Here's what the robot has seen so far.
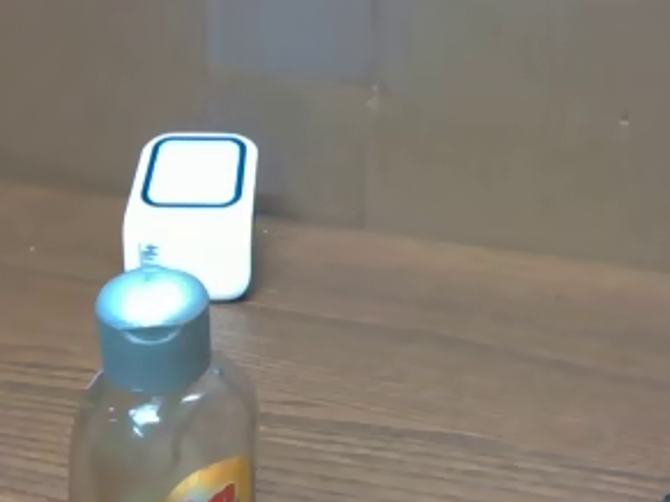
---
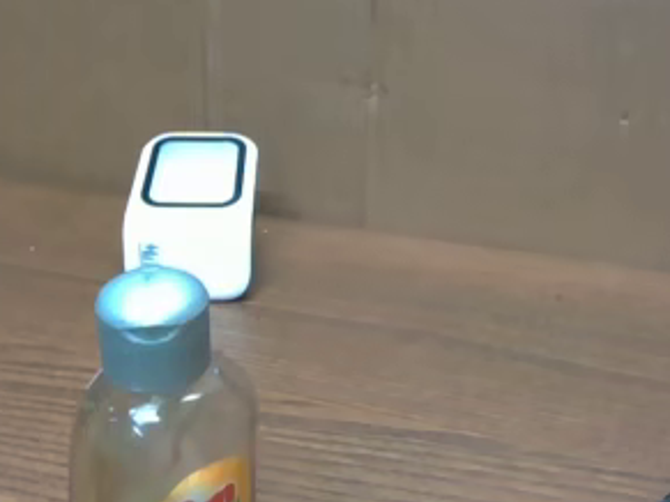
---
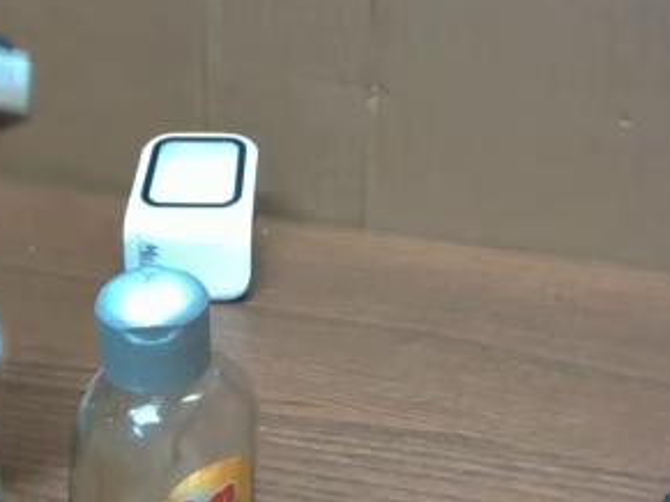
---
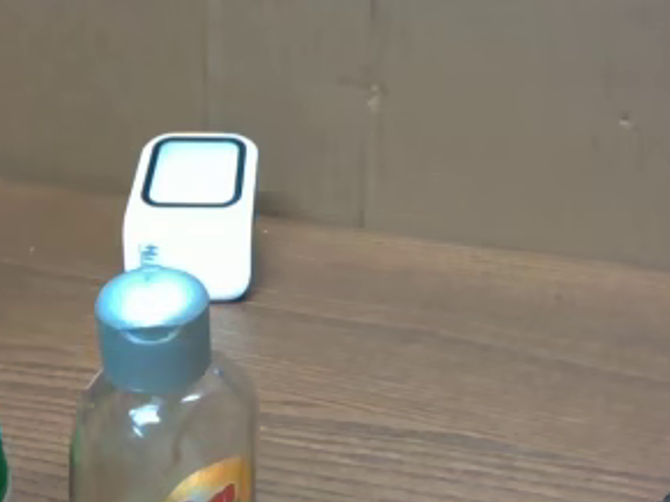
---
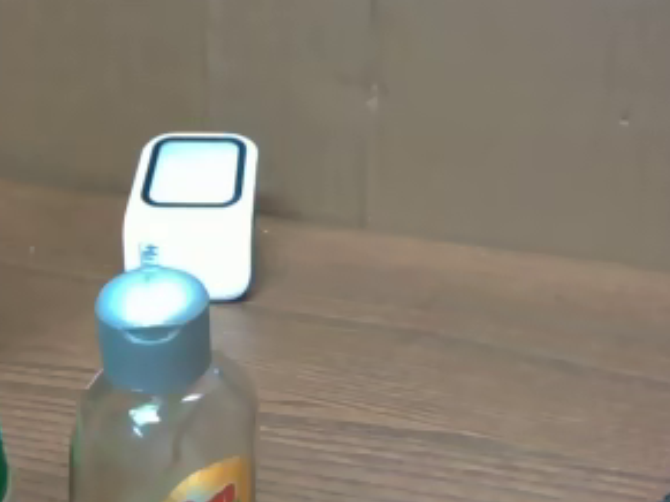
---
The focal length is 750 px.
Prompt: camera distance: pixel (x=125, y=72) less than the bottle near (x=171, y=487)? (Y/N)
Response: N.

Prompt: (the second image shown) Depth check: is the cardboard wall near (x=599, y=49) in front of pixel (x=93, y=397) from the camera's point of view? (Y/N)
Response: N.

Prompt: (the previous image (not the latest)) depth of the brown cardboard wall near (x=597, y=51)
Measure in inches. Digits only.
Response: 21.7

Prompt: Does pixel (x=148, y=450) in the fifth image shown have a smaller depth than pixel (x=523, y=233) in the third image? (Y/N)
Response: Y.

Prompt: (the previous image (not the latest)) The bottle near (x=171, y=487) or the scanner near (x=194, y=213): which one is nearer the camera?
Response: bottle

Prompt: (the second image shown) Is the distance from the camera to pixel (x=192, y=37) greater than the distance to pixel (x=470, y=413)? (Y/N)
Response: Y.

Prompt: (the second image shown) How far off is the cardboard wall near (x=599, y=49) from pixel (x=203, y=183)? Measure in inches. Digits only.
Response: 11.9

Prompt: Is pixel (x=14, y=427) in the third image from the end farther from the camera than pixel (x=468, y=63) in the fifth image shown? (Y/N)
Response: N.

